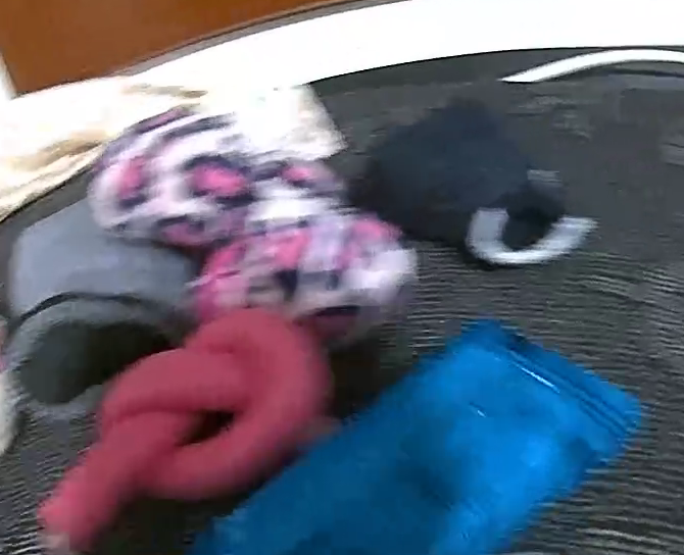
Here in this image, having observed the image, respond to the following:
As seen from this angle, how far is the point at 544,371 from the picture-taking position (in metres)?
0.139

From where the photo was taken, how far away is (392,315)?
0.659 feet

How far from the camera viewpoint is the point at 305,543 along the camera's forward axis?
11.9 cm

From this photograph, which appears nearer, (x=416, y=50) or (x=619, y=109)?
(x=619, y=109)

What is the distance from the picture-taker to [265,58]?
44.0cm

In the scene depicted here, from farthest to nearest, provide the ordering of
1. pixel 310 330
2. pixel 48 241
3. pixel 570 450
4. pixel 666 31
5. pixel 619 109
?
pixel 666 31
pixel 619 109
pixel 48 241
pixel 310 330
pixel 570 450

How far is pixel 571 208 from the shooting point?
0.754 feet

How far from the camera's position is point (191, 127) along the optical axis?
187 millimetres

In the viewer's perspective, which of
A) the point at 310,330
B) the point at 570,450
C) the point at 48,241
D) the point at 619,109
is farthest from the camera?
the point at 619,109

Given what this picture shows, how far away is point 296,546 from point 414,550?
24 millimetres

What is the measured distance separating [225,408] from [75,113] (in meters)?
0.357

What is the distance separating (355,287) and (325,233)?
0.017 m

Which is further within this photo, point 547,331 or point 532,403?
point 547,331

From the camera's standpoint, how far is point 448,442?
130 millimetres

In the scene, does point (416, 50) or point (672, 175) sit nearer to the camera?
point (672, 175)

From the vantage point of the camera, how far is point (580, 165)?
0.838 feet

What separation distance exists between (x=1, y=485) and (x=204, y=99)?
33.8 cm

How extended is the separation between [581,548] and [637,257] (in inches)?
4.46

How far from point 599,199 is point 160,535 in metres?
0.195

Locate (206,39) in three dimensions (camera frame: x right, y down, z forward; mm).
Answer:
(-102, -178, 432)

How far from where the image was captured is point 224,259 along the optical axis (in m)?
0.182

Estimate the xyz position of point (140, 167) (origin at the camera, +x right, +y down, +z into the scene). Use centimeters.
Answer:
(-6.0, -3.5, 18.1)

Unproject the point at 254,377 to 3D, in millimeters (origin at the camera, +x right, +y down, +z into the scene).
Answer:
(-22, 24, 155)
